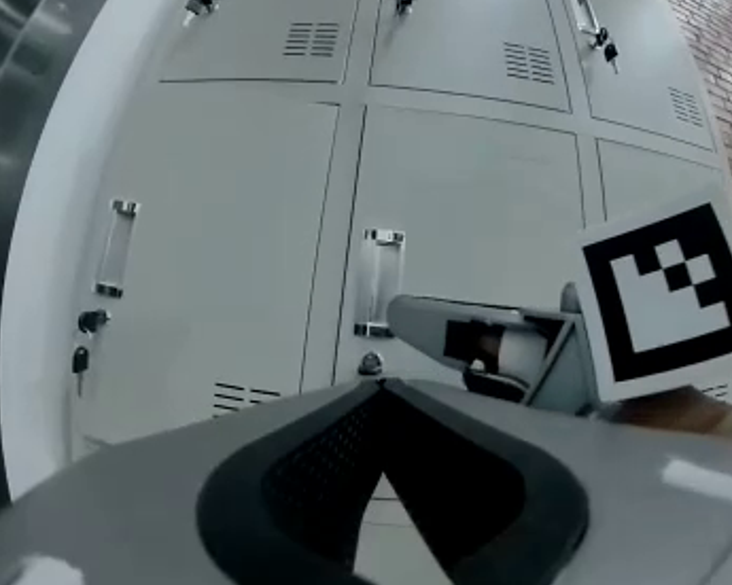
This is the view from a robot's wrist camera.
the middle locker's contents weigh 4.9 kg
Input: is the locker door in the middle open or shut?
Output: it's shut
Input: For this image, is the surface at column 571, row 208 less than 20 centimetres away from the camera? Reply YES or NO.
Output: NO.
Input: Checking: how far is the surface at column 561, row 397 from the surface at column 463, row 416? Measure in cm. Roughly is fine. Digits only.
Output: 5
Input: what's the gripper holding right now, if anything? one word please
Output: nothing
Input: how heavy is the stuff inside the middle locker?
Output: 4.9 kg
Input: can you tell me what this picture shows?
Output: a close view of a bank of grey metal lockers with handles, locks and vents, with a gripper and a black and white square marker in front and a bit of brick at the top right.
